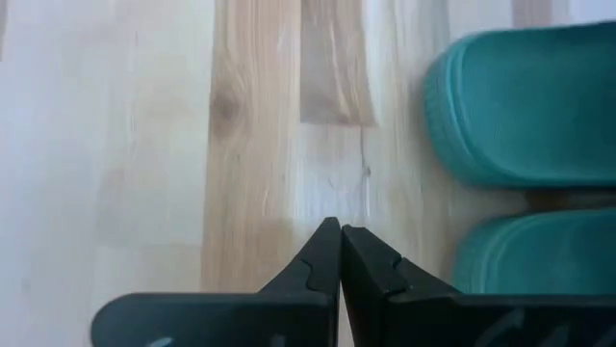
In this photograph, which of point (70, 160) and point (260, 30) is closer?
point (70, 160)

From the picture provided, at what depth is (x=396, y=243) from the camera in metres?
0.158

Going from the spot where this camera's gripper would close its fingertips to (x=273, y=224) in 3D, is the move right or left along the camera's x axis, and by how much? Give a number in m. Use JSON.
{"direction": "left", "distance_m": 0.027}

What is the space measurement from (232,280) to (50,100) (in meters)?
0.112

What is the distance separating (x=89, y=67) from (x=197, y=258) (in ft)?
0.324

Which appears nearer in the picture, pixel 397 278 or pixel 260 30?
pixel 397 278

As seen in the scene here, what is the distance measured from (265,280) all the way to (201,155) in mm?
64

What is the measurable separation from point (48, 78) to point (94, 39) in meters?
0.026

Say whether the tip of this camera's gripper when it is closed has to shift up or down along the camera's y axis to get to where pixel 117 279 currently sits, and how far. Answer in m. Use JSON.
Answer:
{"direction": "down", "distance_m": 0.026}

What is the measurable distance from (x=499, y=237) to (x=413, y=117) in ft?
0.236

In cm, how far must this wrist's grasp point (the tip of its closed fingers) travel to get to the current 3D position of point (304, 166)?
5.1

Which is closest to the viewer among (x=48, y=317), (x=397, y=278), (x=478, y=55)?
(x=397, y=278)

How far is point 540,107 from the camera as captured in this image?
0.495 ft

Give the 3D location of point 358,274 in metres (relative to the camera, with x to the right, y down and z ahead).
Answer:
(0.012, 0.024, 0.077)

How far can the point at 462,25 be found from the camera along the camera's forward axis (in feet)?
0.596

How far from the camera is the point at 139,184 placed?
138mm

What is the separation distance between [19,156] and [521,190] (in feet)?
0.810

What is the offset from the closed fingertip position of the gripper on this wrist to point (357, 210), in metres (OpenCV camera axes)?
(0.014, -0.001, 0.047)

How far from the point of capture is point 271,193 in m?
0.149

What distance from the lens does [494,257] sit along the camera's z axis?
13.6 centimetres

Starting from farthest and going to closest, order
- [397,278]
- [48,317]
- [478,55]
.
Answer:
[478,55] > [48,317] > [397,278]

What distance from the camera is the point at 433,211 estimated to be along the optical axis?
0.164m

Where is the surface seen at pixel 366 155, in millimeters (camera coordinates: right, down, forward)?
(29, -10, 160)

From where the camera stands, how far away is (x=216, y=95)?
0.149m

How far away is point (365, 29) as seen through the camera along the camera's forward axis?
0.554ft

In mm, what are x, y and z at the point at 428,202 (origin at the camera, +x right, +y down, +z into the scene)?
(63, 14, 164)
